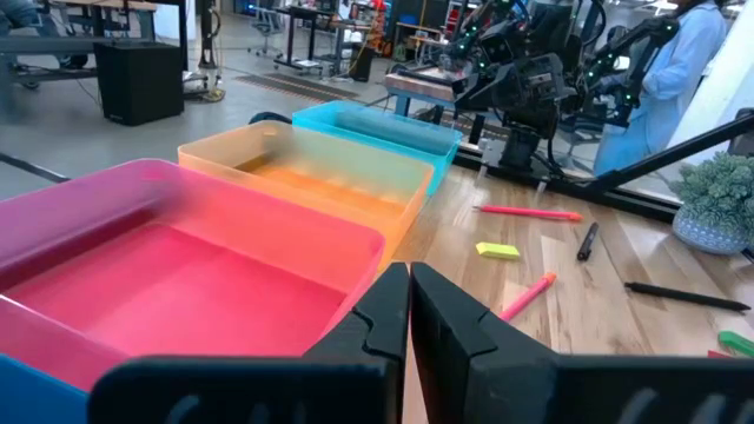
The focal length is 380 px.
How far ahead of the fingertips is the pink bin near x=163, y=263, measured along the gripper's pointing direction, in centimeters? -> 20.3 cm
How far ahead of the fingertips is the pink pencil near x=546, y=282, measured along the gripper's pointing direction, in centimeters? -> 26.2 cm
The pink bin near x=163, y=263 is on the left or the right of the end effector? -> left
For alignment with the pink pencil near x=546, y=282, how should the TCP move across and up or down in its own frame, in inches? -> 6.6 in right and 5.9 in down
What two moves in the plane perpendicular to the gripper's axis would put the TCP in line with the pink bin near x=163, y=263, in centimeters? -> 20.2 cm left and 9.8 cm down
